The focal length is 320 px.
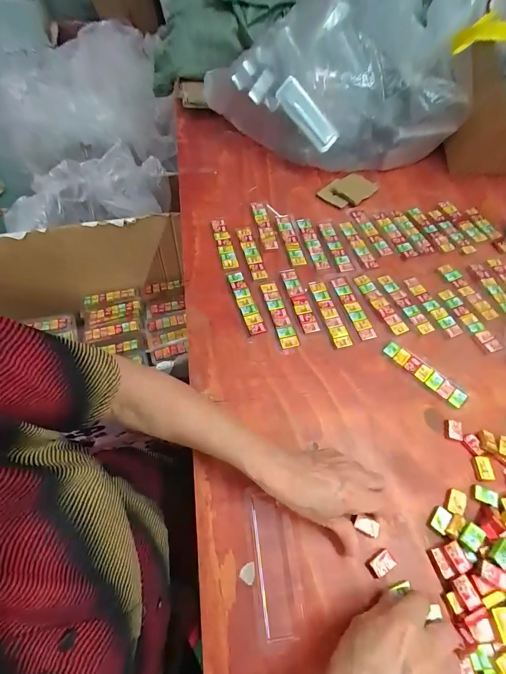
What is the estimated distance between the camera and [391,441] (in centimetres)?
40.8

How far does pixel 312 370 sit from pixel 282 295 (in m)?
0.133

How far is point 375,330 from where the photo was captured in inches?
19.15

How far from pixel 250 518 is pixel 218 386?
0.521 ft

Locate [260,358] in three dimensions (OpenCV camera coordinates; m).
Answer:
(0.011, 0.029, 0.451)

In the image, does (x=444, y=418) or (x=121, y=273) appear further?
(x=121, y=273)

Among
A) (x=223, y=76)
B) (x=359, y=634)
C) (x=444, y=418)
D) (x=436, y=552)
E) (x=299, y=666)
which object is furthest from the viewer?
(x=223, y=76)

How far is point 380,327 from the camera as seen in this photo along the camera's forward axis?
0.488m

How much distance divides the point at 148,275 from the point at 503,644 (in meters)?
0.854

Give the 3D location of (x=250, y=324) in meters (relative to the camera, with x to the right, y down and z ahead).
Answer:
(-0.004, -0.018, 0.475)

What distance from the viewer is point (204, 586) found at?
0.319 m

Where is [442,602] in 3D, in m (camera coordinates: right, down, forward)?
(0.188, 0.264, 0.320)

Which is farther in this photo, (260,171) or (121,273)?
(121,273)

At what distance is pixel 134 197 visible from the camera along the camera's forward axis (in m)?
0.857

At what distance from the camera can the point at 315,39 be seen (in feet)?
1.965

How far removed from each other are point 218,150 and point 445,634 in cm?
89.5

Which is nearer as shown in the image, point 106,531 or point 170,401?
point 106,531

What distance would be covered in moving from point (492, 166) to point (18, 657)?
1.019 meters

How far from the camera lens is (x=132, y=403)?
1.066 ft

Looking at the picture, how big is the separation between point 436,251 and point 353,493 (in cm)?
46.8

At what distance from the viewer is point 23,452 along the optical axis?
0.820 feet

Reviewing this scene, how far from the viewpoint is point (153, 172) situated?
99.9 centimetres

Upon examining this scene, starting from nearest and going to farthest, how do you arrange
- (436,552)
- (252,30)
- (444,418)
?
(436,552)
(444,418)
(252,30)
